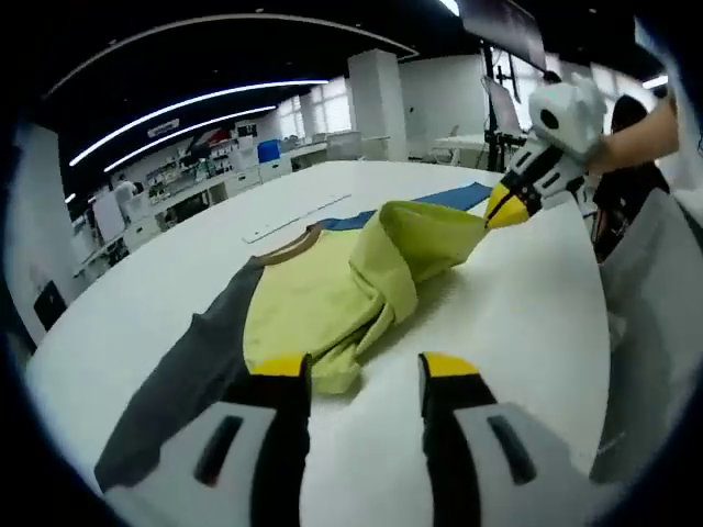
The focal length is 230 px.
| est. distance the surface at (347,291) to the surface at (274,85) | 587 centimeters |
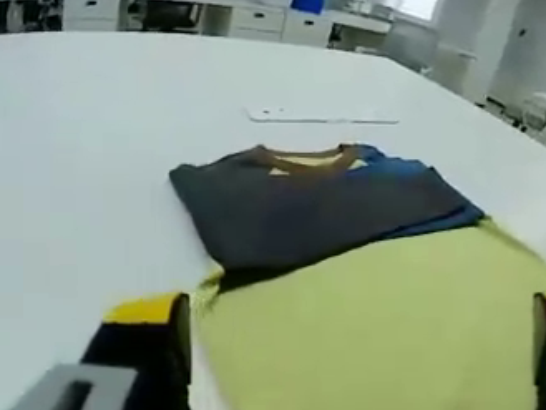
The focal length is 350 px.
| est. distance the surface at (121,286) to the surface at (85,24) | 220 centimeters |
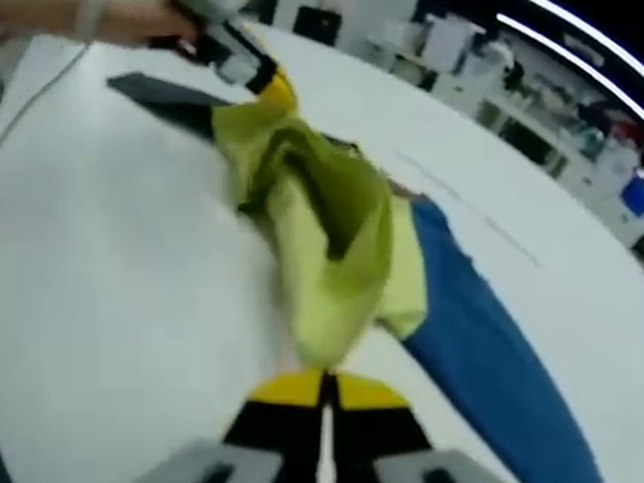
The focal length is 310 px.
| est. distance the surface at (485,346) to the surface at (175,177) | 34 centimeters |
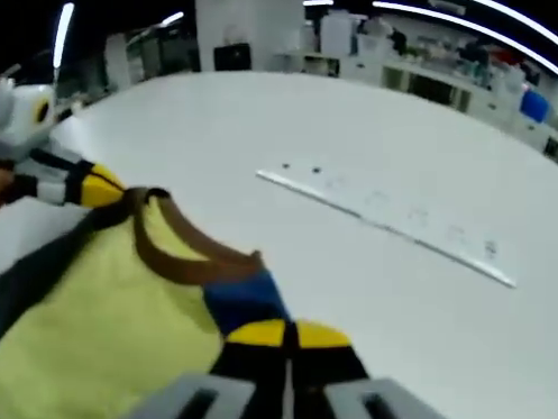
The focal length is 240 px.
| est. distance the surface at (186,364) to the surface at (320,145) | 29 centimeters |
